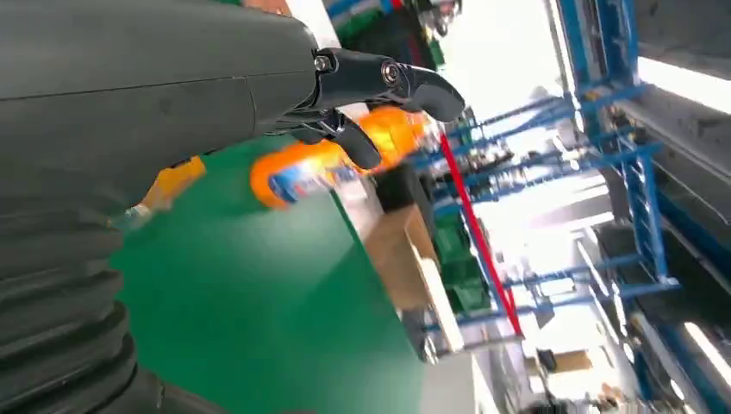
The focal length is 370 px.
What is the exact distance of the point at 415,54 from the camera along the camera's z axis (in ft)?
5.032

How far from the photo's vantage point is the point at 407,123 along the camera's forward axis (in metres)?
0.494

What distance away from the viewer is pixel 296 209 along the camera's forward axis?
67.0 cm
